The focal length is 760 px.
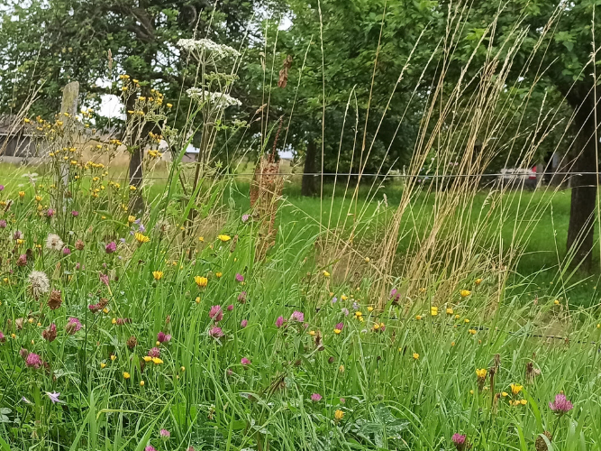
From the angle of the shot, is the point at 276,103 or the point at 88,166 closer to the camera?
the point at 88,166

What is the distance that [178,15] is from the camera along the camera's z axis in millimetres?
14059

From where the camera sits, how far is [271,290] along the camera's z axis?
227 centimetres

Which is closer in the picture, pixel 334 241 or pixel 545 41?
pixel 334 241

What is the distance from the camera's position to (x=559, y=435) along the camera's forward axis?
67.3 inches

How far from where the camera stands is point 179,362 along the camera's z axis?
1.73 metres

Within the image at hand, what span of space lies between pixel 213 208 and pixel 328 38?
454 cm

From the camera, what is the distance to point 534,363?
6.96 feet

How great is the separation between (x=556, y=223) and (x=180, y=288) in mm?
10027

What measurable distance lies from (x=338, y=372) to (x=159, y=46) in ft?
40.2

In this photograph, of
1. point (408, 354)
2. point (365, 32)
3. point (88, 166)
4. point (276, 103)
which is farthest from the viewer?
point (276, 103)

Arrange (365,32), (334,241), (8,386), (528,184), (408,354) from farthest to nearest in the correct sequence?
(528,184)
(365,32)
(334,241)
(408,354)
(8,386)

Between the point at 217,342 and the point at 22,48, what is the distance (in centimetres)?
1244

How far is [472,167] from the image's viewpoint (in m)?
3.21

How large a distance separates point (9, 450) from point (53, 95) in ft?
40.2

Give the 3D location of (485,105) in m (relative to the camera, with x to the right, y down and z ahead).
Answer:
(0.71, -0.47, 3.13)

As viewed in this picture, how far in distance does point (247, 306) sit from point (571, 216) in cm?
633

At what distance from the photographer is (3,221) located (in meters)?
2.12

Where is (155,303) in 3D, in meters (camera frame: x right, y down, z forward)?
(-0.37, 0.20, 1.89)

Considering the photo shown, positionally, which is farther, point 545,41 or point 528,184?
point 528,184

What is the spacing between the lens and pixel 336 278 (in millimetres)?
3040

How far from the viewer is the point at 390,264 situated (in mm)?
2748

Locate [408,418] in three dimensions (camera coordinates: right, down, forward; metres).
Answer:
(0.23, 0.41, 1.69)
